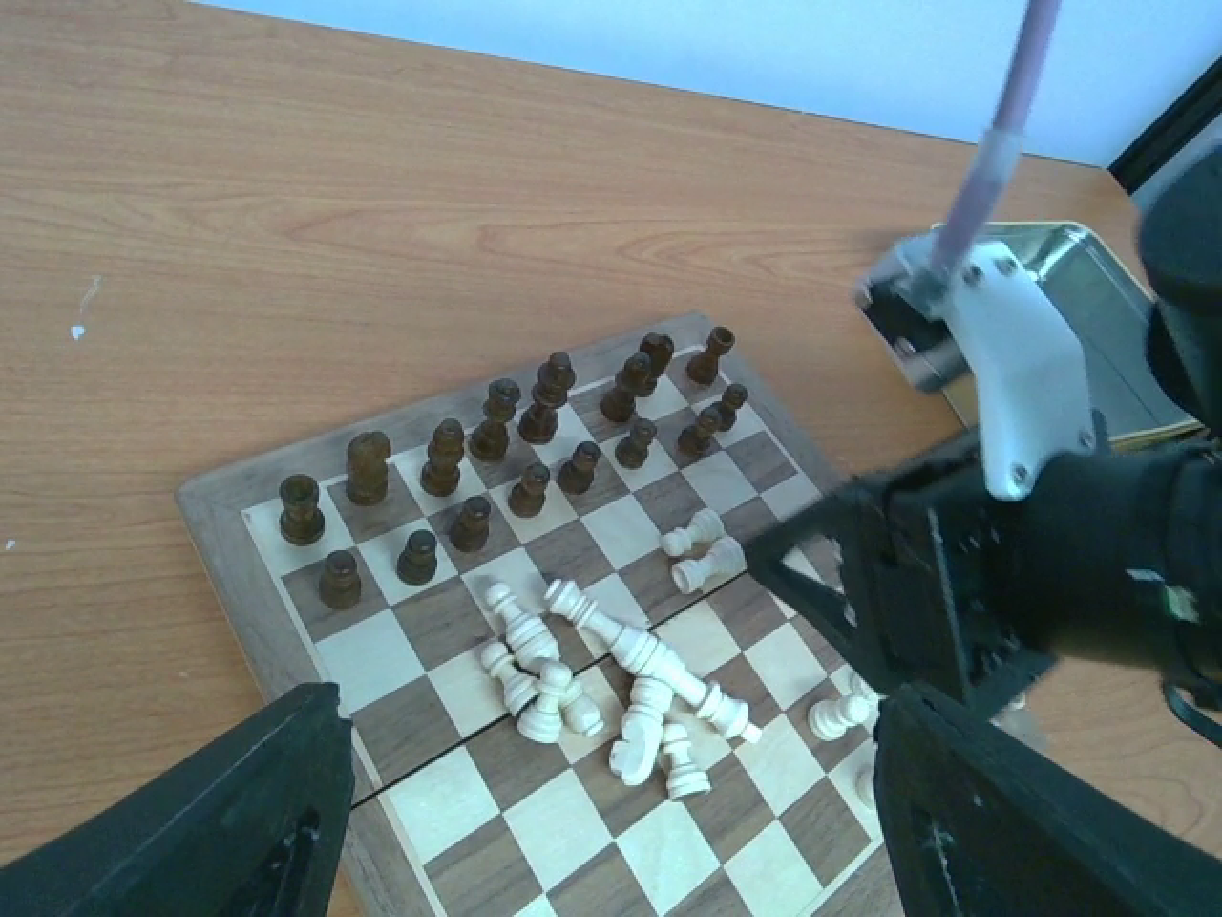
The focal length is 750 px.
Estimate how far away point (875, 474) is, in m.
0.218
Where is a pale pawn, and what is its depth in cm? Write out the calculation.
Pixel: (707, 526)
Endpoints: (663, 551), (719, 518)
Apparent size = √((719 − 663)² + (551 − 518)²) = 65 px
Actual size ≈ 3.1 cm
Distance = focal length × actual size ÷ apparent size = 750 × 3.1 ÷ 65 = 35.8 cm
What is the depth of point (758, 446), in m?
0.394
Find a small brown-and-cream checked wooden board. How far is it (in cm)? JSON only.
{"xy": [478, 820], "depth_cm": 26.0}
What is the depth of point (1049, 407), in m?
0.203
